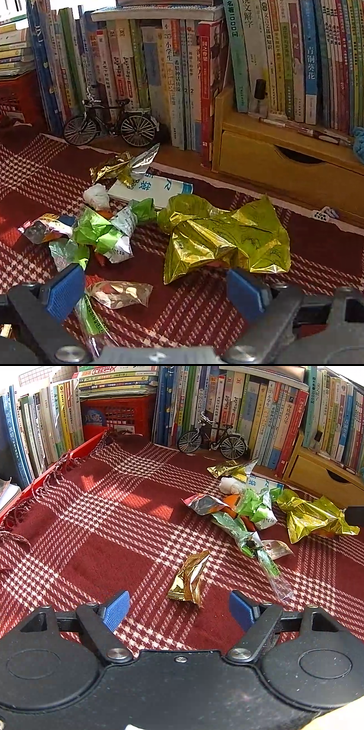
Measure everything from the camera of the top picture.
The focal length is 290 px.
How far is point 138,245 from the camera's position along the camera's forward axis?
0.366m

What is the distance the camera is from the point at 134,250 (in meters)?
0.360

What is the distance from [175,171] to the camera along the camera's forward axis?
47.7 centimetres

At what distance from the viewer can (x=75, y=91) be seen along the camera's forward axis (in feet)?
1.716

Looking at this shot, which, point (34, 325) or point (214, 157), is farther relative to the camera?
point (214, 157)

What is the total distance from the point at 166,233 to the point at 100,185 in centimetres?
13.1

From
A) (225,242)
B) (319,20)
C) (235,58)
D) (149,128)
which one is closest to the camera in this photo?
(225,242)

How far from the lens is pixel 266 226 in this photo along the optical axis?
0.342m

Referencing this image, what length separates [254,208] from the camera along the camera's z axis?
1.246 ft

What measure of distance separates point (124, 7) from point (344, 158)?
15.51 inches

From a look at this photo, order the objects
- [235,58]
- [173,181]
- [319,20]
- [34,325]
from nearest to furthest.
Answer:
[34,325], [319,20], [235,58], [173,181]

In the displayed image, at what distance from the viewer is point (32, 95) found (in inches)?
20.88

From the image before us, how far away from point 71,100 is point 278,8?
0.402 metres

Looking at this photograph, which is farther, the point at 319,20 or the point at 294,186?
the point at 294,186

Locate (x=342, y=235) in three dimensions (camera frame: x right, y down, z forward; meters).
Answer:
(0.226, 0.071, 0.366)

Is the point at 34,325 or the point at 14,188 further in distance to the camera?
the point at 14,188

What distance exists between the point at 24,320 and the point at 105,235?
270mm

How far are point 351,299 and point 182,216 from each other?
0.263m

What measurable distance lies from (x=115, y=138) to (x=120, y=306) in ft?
1.141

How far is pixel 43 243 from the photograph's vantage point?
36.2 cm

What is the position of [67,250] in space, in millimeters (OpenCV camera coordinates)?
(-136, 82, 330)

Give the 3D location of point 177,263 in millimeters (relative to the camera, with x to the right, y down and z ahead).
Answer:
(-5, 90, 320)

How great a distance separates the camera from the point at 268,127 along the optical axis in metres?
0.414
